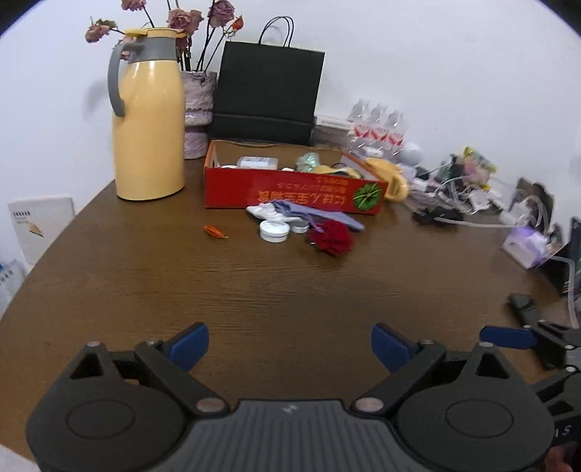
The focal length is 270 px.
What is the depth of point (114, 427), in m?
0.044
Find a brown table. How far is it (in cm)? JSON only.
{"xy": [254, 291], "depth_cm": 28.8}
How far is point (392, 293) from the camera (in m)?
0.321
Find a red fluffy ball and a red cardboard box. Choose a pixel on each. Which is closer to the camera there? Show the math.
Red fluffy ball: pixel (331, 240), depth ~ 35.5 cm
Red cardboard box: pixel (291, 192), depth ~ 43.5 cm
Depths: 35.5 < 43.5
Closer to the camera: red fluffy ball
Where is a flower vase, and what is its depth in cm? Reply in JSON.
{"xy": [196, 113], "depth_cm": 56.3}
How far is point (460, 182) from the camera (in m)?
0.805
